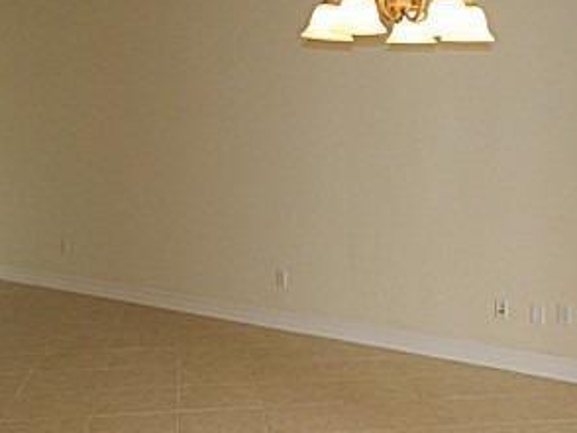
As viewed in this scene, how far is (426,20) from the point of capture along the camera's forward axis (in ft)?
8.03

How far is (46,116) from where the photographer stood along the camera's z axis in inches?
287

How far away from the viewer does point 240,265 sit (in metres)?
6.20

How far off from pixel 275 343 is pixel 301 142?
1.37 m

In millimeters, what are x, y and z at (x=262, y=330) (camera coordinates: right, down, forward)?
(-181, 801, 6005)

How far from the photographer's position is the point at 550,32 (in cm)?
460

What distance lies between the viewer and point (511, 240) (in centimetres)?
488

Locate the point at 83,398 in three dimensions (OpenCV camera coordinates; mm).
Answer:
(-1091, 973, 4630)

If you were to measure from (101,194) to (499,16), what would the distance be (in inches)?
144

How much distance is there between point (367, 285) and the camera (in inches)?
217

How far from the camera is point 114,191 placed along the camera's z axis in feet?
22.6

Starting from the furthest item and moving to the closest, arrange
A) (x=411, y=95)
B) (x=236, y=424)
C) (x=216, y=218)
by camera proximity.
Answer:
1. (x=216, y=218)
2. (x=411, y=95)
3. (x=236, y=424)

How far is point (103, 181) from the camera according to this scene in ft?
22.9

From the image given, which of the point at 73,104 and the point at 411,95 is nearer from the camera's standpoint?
the point at 411,95

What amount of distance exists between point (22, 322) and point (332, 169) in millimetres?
2558

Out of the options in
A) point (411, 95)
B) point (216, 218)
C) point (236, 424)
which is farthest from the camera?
point (216, 218)

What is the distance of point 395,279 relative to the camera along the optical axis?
17.7ft

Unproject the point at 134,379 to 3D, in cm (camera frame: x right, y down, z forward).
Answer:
(-88, 94, 497)

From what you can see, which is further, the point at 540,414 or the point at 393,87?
the point at 393,87

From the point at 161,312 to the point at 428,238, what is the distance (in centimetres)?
236

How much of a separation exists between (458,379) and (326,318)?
3.95 feet

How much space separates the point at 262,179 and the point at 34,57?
2.61 meters
